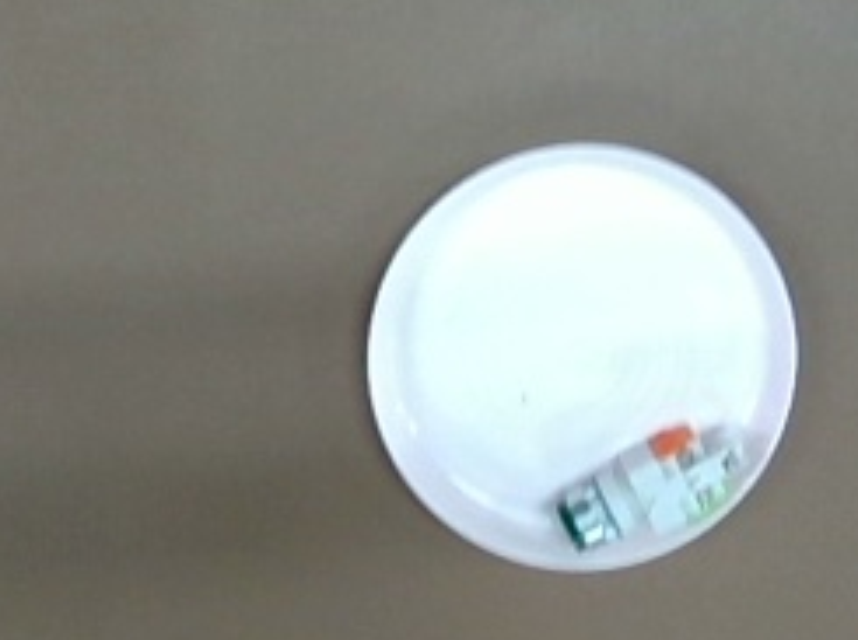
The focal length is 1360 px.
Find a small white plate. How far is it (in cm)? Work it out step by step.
Pixel: (583, 299)
Opposite edges: (487, 546), (679, 165)
Size in the image = sqrt((679 - 487)^2 + (546 - 165)^2) = 427 px
Real size: about 18.6 cm
Distance = focal length * real size / size in the image = 1360 * 18.6 / 427 = 59.2 cm
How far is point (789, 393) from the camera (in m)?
0.587
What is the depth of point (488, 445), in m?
0.600
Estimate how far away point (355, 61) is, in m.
0.585
